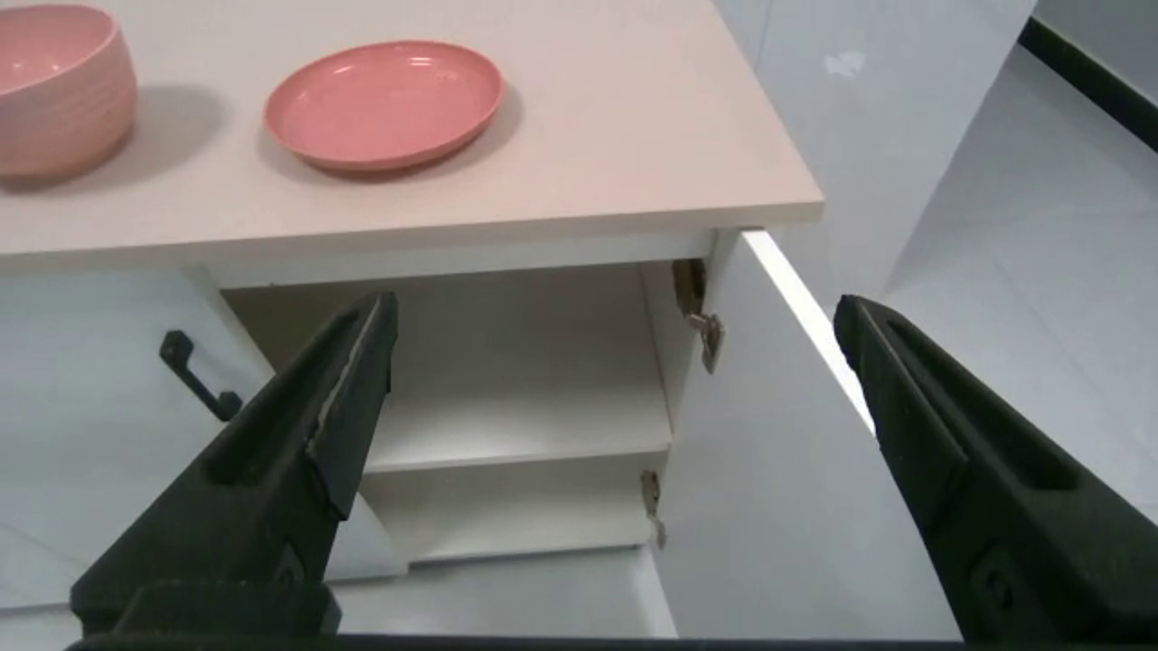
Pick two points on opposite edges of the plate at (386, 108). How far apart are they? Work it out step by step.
Physical span ≈ 17.0 cm
Opposite edges: (264, 122), (501, 96)
Apparent span = sqrt((501 - 264)^2 + (122 - 96)^2) = 238 px
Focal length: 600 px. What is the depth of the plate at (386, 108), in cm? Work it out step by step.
Depth = focal length * physical span / apparent span = 600 * 17.0 / 238 = 42.9 cm
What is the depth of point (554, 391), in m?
0.733
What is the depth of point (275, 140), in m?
0.407
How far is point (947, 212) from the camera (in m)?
1.506
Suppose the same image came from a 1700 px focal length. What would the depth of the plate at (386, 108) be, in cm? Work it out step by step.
Depth = focal length * physical span / apparent span = 1700 * 17.0 / 238 = 121.4 cm
